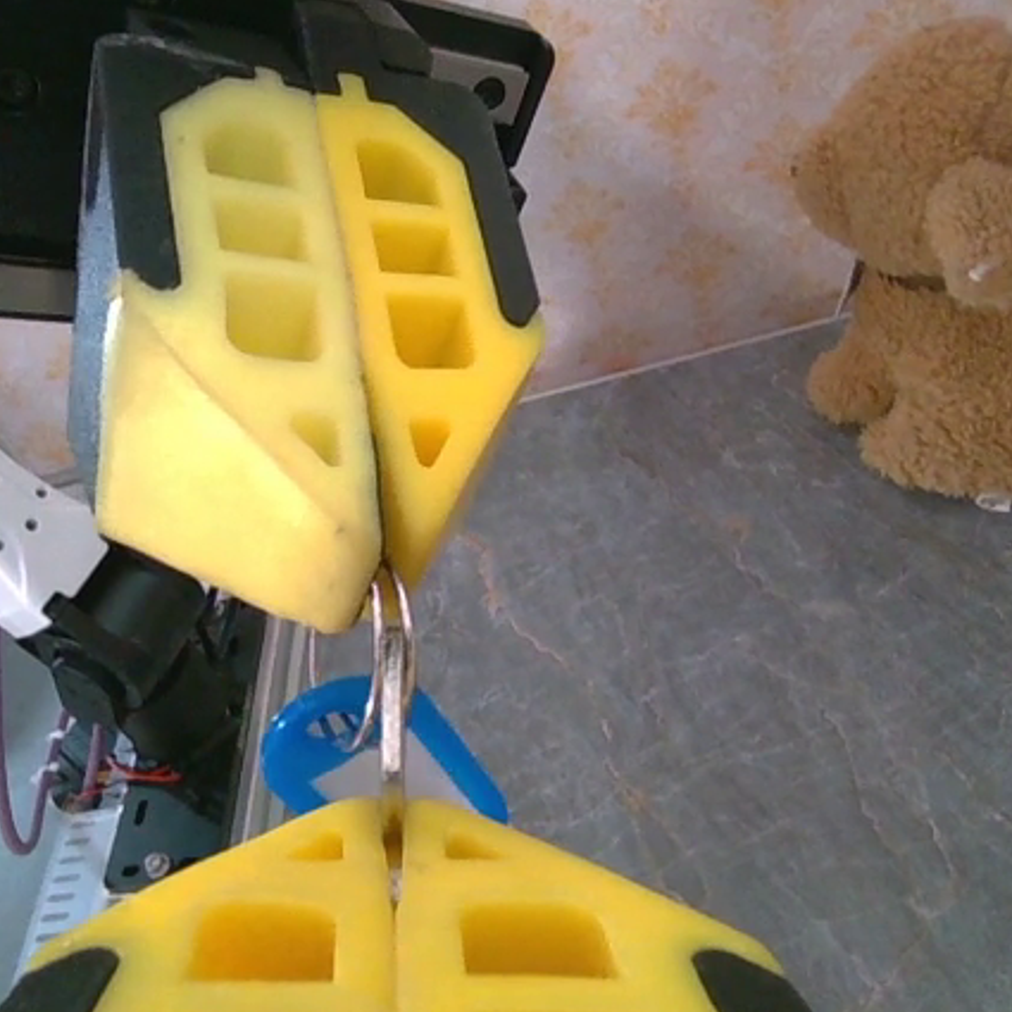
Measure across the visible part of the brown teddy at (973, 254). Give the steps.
Actual size ≈ 23.1 cm
Edge pixels: (958, 20), (989, 500)
Size in pixels = √((989 - 958)² + (500 - 20)²) = 481 px
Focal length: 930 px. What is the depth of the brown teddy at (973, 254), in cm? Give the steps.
Distance from the camera = focal length × actual size / size in pixels = 930 × 23.1 / 481 = 44.7 cm
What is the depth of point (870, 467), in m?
0.538
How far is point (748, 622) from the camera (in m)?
0.492
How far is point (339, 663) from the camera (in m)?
0.571
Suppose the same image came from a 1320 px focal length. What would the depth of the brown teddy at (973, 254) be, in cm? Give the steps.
Distance from the camera = focal length × actual size / size in pixels = 1320 × 23.1 / 481 = 63.4 cm
